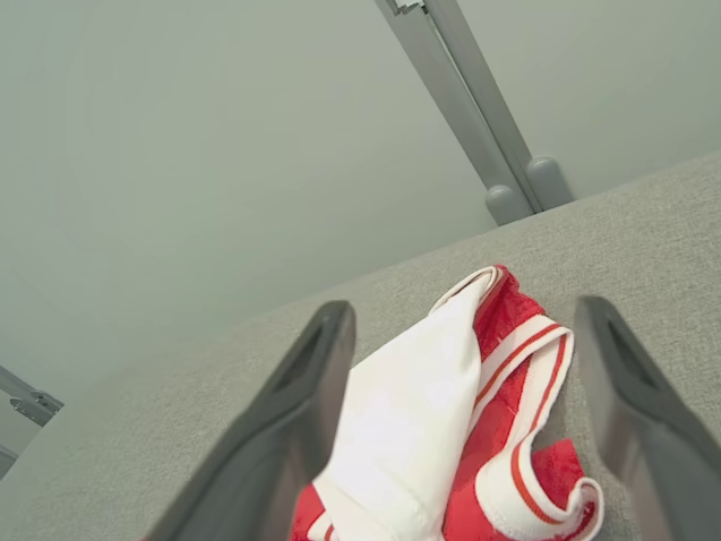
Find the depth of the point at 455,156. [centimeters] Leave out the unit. 65.0
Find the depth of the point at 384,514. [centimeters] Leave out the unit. 19.7
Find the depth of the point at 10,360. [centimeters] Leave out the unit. 108.5
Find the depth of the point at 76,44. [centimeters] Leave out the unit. 64.5
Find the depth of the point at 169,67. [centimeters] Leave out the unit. 64.8
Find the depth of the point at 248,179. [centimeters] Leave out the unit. 73.2
